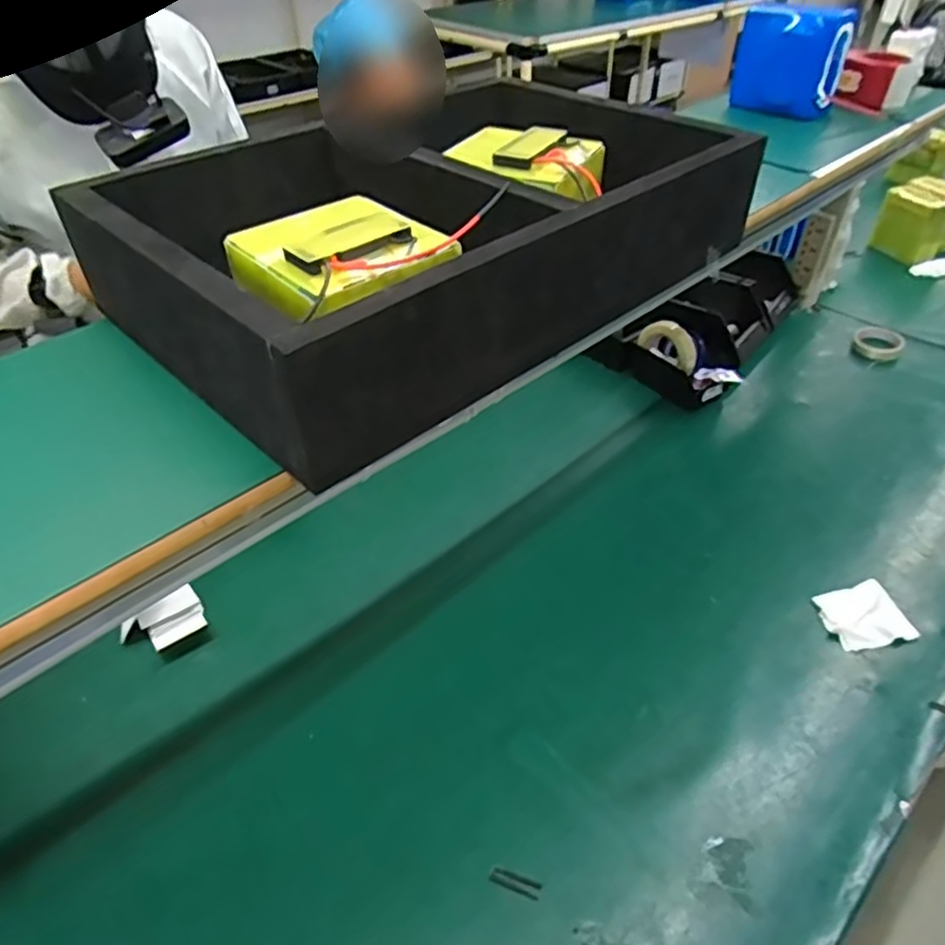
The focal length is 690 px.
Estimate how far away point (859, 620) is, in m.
0.908
